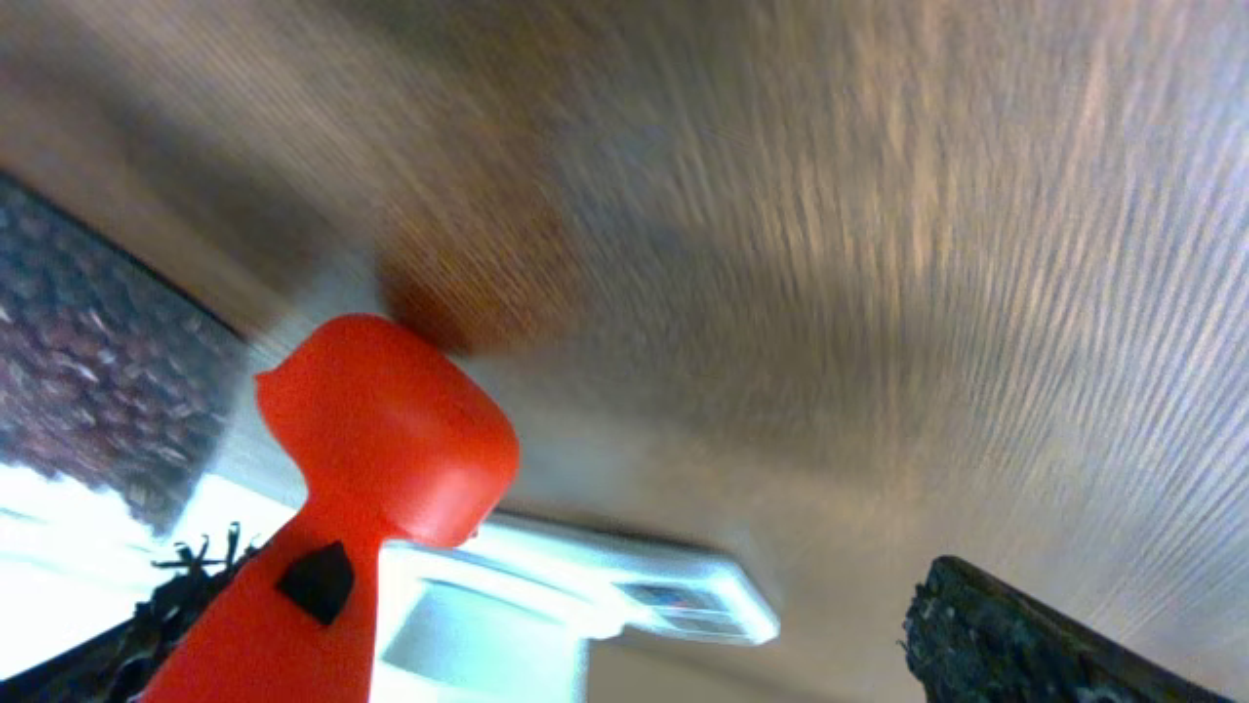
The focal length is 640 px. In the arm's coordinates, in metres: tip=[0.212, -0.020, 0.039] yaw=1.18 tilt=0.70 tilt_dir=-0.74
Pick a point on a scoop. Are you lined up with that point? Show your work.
Scoop: at (393, 430)
Spot straight below the gripper: (695, 308)
Gap right in the image ~ -0.054 m
Gap up in the image ~ -0.023 m
Image right, in the arm's axes = (cos(yaw), sin(yaw)) = (cos(1.18), sin(1.18)) = (0.381, 0.925)
Image up, in the arm's axes = (-sin(yaw), cos(yaw)) = (-0.925, 0.381)
Move = gap right * image right + gap up * image up = -0.054 * (0.381, 0.925) + (-0.023) * (-0.925, 0.381) = (0.001, -0.059) m
Target = tip + move = (0.212, -0.020) + (0.001, -0.059) = (0.213, -0.079) m
Distance to move = sqrt(0.001**2 + (-0.059)**2) = 0.059 m
Lined up (within 0.02 m)? 0.059 >= 0.02, so no
